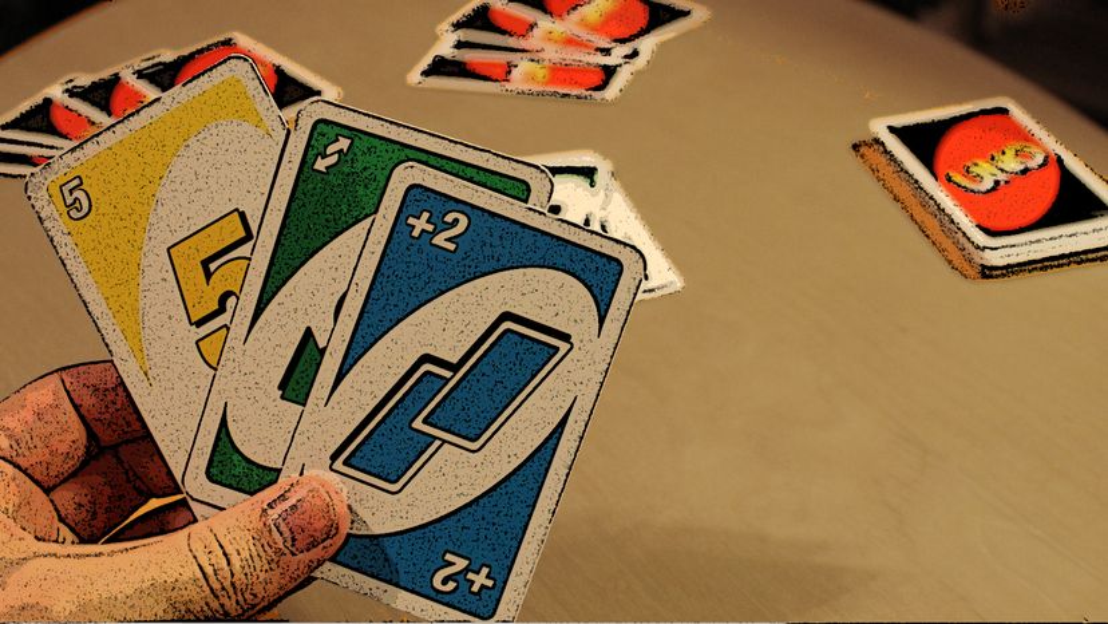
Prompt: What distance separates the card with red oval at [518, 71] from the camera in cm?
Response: Approximately 37 cm.

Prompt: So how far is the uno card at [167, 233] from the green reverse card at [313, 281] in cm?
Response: Approximately 4 cm.

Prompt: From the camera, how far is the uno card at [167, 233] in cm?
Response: Approximately 27 cm.

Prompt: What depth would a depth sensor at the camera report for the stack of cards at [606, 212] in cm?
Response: Approximately 33 cm.

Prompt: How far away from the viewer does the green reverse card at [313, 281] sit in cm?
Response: Approximately 26 cm.

